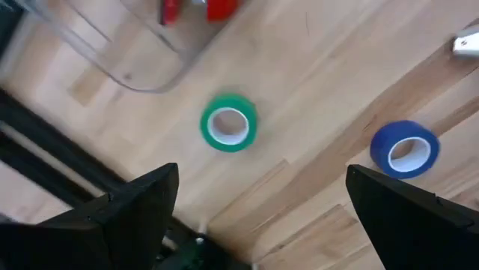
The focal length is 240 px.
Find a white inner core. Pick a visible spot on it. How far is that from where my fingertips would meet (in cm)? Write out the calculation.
Where the fingertips would meet: at (263, 179), depth ≈ 11.0 cm
White inner core: at (228, 139), depth ≈ 26.1 cm
Forward = object depth − fingertip depth = 26.1 − 11.0 = 15.1 cm
Right of the fingertips ≈ -2.3 cm
Down from the fingertips ≈ -1.7 cm
Distance = √(forward² + right² + down²) = √(15.1² + (-2.3)² + (-1.7)²) = 15.4 cm
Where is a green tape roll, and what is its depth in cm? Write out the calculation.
Pixel: (228, 102)
Edges: (200, 123), (257, 123)
Apparent size = 257 − 200 = 57 px
Actual size ≈ 5.9 cm
Distance = focal length × actual size ÷ apparent size = 240 × 5.9 ÷ 57 = 24.8 cm
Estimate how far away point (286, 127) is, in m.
0.28
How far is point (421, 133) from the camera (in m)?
0.25
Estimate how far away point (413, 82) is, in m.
0.25
